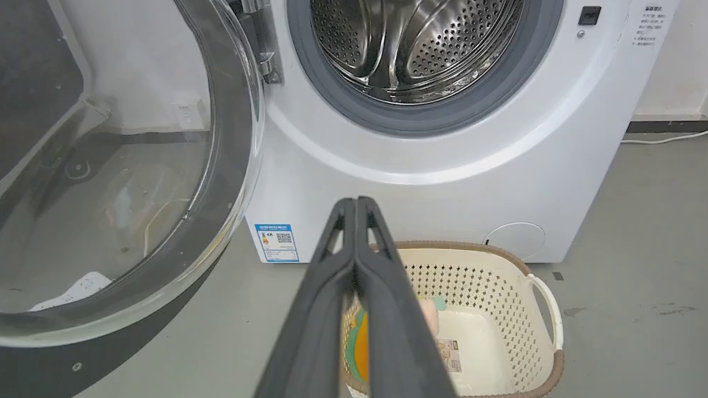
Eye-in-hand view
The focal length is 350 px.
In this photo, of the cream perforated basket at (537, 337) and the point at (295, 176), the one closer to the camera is the cream perforated basket at (537, 337).
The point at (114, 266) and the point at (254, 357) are 396 mm apart.
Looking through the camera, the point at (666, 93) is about 971 mm away.
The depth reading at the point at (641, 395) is 508 mm.
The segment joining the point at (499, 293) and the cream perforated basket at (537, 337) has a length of 113 mm.
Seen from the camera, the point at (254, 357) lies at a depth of 608 mm.
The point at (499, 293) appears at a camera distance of 578 mm.
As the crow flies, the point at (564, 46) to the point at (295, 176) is 427 mm.
